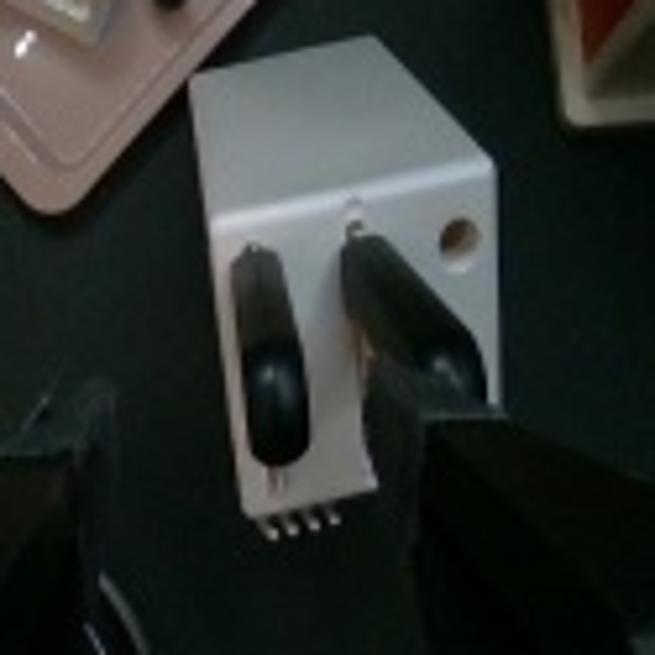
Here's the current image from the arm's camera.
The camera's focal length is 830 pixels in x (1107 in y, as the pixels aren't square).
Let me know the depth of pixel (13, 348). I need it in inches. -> 13.3 inches
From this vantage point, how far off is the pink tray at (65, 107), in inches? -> 13.7 inches
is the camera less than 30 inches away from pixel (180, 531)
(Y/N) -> Y
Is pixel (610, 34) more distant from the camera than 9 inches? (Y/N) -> Y
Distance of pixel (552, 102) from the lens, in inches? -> 14.5 inches
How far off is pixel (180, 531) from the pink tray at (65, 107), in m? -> 0.147 meters
